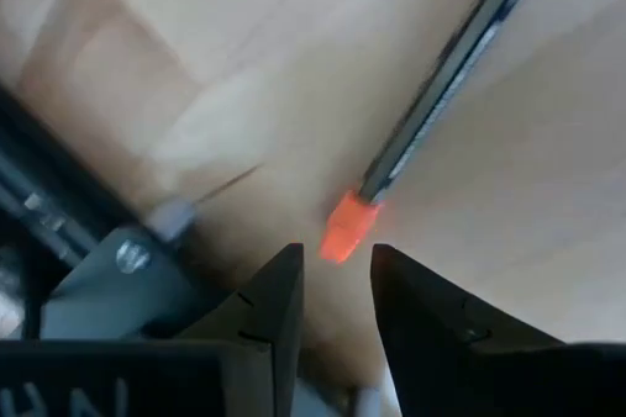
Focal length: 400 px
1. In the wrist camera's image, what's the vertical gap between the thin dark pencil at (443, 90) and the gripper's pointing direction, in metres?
0.047 up
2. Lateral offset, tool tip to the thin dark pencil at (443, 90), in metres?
0.025 to the right
